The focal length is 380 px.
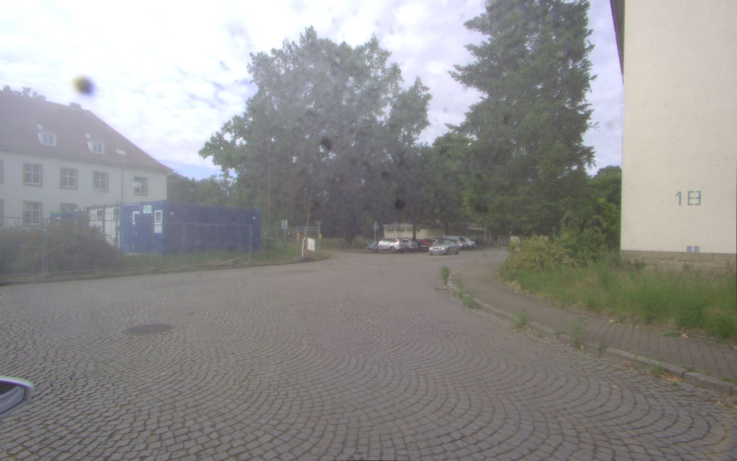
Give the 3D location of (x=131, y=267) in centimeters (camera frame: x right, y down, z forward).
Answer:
(-1013, 123, 1608)

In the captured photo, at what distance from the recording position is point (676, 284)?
7273mm

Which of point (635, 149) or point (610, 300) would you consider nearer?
point (610, 300)

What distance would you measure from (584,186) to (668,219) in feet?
16.0

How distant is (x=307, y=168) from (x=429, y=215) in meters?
28.9

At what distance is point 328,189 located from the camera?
132 ft

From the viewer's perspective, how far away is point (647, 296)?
21.8 ft

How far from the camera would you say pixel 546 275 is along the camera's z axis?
10485 millimetres

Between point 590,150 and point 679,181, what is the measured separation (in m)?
5.55

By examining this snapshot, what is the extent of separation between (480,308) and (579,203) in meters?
8.75

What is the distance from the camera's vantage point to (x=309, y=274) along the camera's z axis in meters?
15.0

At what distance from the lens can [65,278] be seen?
13118 mm

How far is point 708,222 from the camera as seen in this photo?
12622 millimetres

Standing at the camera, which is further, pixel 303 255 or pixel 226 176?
pixel 226 176

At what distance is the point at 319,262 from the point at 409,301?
13.4m

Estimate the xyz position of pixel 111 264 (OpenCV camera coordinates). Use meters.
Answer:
(-10.37, 1.03, 15.19)

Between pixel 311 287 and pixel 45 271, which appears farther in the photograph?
pixel 45 271

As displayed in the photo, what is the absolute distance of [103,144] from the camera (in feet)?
145

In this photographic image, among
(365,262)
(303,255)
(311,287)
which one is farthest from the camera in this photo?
(303,255)

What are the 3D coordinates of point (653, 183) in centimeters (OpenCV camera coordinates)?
(1018, -185, 1349)

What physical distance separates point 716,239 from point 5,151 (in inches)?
2115

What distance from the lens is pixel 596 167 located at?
61.0 feet

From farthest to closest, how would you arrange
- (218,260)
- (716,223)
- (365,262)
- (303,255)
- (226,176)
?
1. (226,176)
2. (303,255)
3. (365,262)
4. (218,260)
5. (716,223)
